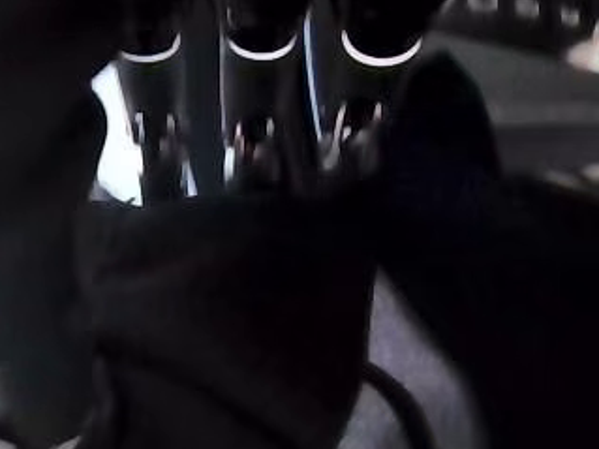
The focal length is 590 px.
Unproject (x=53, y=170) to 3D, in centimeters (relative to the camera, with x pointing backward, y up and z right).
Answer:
(-7.5, 0.7, -3.1)

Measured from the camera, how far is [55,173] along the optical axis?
0.07m

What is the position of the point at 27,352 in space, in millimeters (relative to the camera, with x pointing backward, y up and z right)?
(-91, -21, -45)

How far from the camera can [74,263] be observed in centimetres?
8.6

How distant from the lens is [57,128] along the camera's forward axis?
0.237ft

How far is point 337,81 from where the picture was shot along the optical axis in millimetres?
125

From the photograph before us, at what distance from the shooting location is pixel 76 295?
0.299ft

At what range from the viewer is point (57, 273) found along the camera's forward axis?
3.33 inches

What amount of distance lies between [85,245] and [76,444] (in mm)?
48

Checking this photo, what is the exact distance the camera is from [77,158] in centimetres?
7.7

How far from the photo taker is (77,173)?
0.257ft

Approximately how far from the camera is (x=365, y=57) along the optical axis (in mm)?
116

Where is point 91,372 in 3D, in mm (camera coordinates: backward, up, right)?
(-107, -28, -40)
